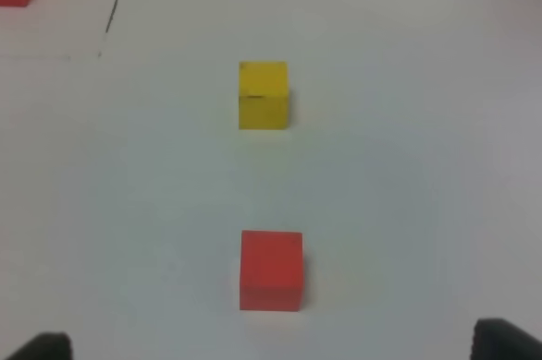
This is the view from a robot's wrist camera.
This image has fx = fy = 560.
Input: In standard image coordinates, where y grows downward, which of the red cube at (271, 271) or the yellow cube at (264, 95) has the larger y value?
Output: the red cube
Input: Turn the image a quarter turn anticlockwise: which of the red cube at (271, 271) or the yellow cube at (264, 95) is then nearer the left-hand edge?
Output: the yellow cube
